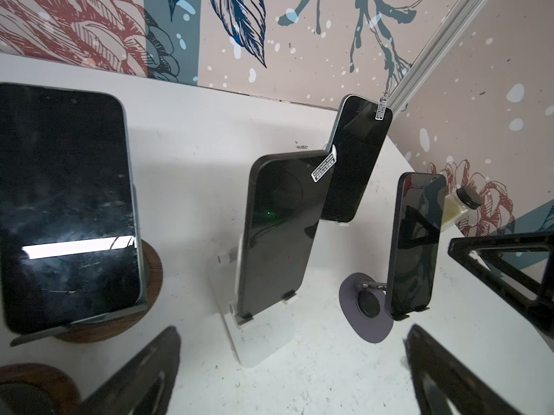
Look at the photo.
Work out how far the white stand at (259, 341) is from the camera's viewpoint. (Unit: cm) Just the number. 24.4
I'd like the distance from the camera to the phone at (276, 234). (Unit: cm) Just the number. 18.1
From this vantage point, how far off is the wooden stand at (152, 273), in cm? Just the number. 24.3
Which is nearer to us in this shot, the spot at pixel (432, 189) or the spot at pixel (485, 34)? spot at pixel (432, 189)
